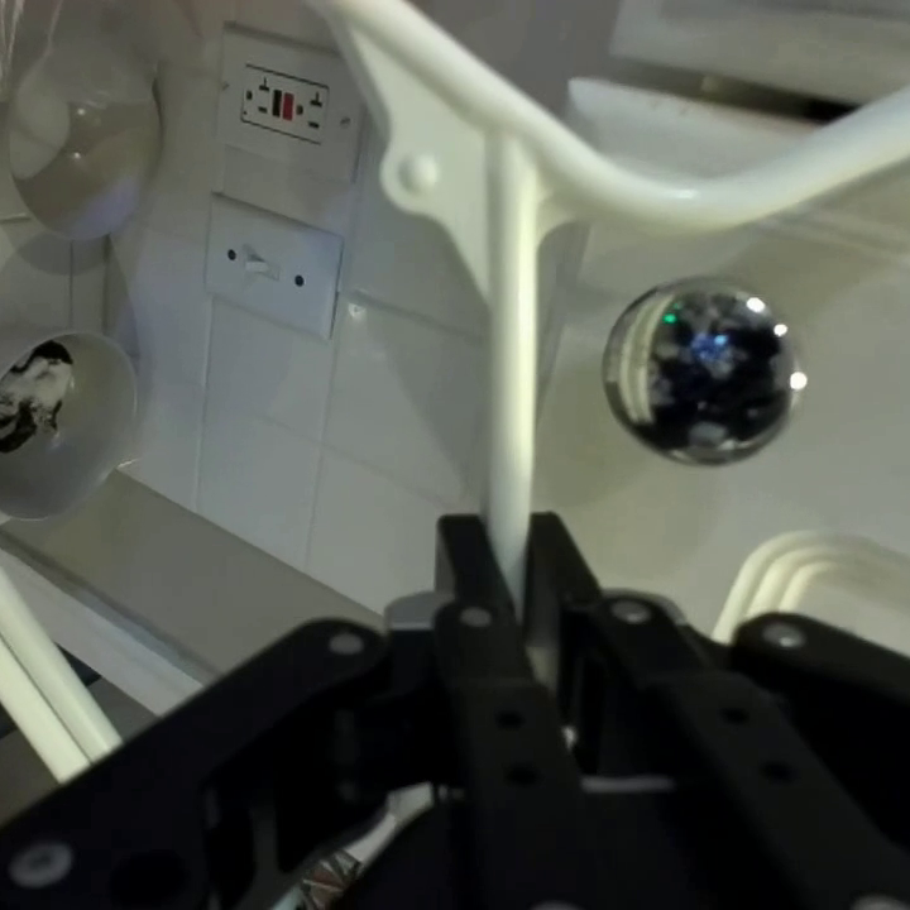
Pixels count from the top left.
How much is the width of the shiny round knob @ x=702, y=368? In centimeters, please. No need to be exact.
My estimate is 3 cm.
